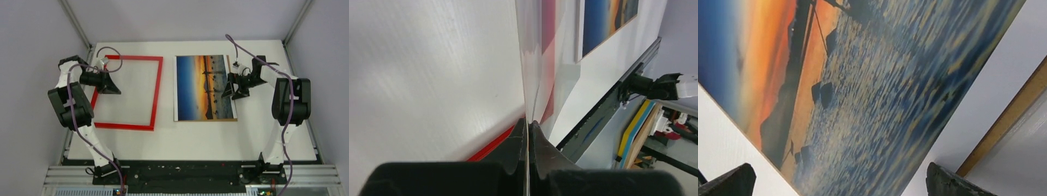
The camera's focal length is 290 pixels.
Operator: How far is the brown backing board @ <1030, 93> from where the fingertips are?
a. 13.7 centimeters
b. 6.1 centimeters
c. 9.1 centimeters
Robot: c.
